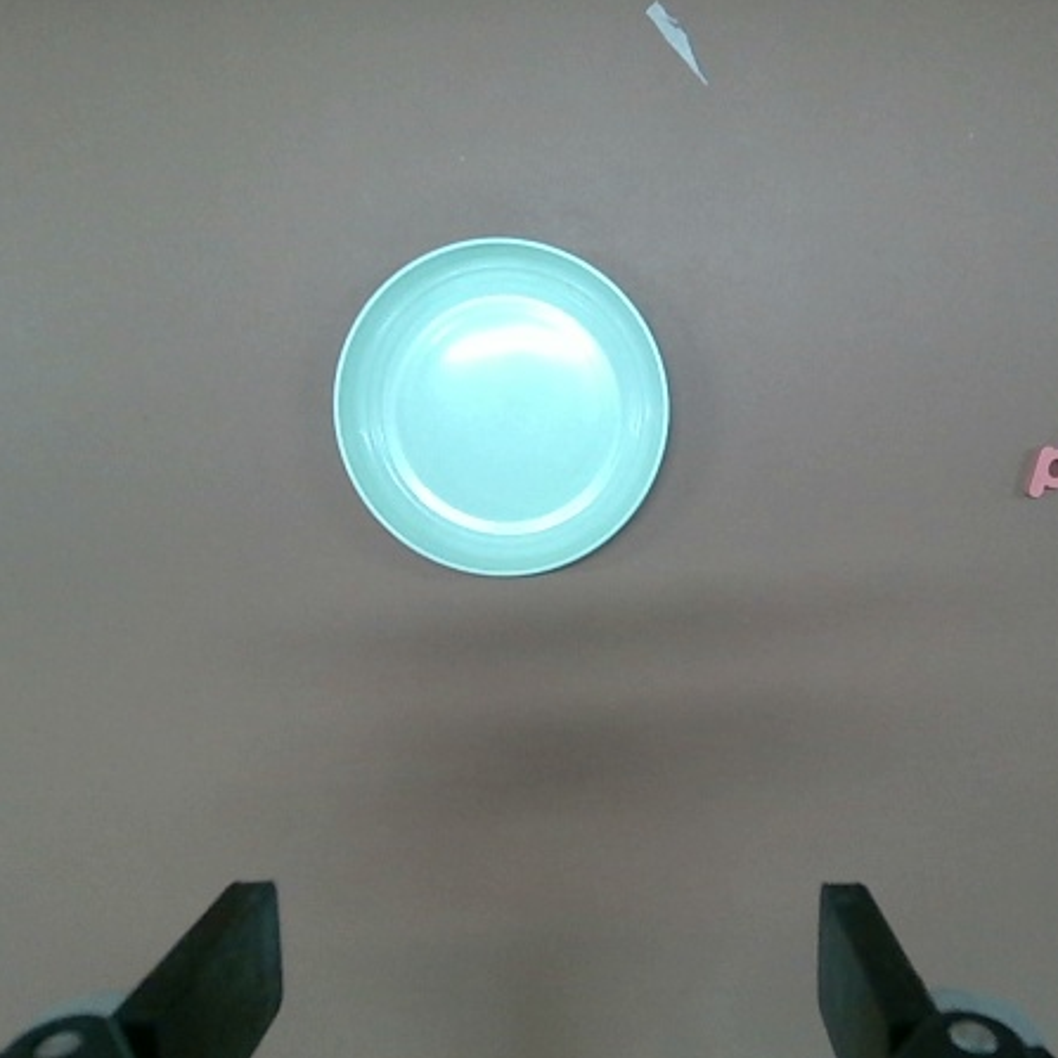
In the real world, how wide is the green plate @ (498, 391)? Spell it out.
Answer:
one hundred ninety-eight millimetres
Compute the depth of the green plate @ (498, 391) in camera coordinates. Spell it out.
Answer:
five hundred fifty-seven millimetres
